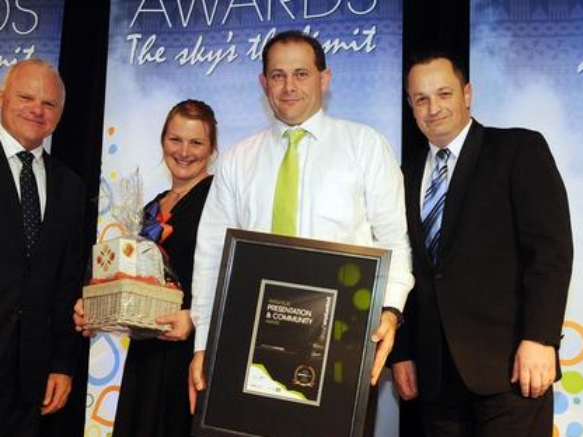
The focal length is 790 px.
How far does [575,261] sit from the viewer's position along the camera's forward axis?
139 inches

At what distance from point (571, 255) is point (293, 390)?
3.33 feet

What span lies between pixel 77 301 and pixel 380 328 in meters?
1.27

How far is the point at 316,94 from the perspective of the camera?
269cm

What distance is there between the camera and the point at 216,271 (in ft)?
8.74

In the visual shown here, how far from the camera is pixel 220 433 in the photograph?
7.84 ft

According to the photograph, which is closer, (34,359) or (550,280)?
(550,280)

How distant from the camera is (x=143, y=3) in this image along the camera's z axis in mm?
4168

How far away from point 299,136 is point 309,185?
7.6 inches

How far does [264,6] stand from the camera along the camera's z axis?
4045mm

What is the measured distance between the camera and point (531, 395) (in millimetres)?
2516

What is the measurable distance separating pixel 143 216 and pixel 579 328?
6.45 feet

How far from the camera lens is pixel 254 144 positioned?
9.09 feet

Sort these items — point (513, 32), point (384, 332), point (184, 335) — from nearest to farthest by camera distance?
point (384, 332) → point (184, 335) → point (513, 32)

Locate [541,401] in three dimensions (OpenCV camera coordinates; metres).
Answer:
(0.82, 0.60, 2.57)

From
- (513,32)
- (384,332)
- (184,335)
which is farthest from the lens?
(513,32)

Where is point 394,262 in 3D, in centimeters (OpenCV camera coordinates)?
(33, 14, 253)

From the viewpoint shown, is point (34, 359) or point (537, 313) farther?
point (34, 359)

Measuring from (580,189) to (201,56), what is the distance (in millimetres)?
1964

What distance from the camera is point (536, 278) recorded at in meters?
2.53

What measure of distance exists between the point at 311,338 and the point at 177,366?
30.0 inches

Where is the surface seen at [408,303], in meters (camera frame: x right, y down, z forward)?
(0.43, 0.31, 2.93)
